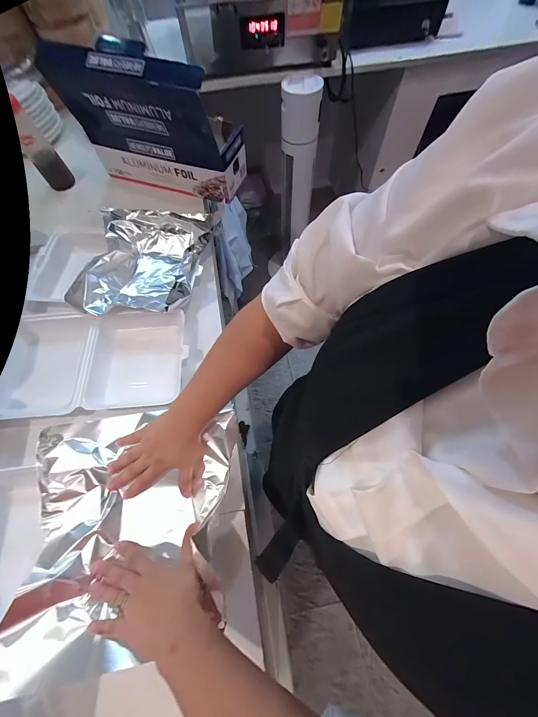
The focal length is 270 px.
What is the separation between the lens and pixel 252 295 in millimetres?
1584

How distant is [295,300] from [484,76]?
1471 mm

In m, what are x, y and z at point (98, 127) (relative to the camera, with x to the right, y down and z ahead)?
(-0.358, -0.485, 0.564)

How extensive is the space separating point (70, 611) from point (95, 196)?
30.41 inches

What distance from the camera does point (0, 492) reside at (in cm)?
38.8

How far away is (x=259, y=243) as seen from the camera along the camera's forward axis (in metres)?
1.579

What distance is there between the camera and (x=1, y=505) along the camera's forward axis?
386 mm

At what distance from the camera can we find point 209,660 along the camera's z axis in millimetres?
241

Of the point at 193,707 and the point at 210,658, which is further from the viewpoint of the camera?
the point at 210,658

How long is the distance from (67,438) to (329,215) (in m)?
0.444

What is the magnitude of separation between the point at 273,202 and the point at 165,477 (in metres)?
1.617

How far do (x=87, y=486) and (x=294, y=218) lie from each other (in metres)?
1.296

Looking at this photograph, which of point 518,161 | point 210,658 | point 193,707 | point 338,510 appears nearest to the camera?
point 518,161

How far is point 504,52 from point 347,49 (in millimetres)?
554

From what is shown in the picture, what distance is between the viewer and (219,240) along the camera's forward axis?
700mm

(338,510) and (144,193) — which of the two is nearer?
(338,510)

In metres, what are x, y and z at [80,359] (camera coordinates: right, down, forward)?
(-0.344, 0.001, 0.490)

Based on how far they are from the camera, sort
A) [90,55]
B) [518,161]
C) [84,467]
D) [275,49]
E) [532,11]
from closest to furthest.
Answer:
1. [518,161]
2. [84,467]
3. [90,55]
4. [275,49]
5. [532,11]

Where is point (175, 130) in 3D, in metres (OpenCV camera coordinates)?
(-0.177, -0.430, 0.507)

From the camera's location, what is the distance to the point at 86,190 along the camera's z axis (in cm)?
63.7

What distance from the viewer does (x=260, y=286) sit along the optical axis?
1.597m

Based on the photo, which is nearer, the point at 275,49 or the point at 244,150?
the point at 244,150

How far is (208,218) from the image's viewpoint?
0.578 m
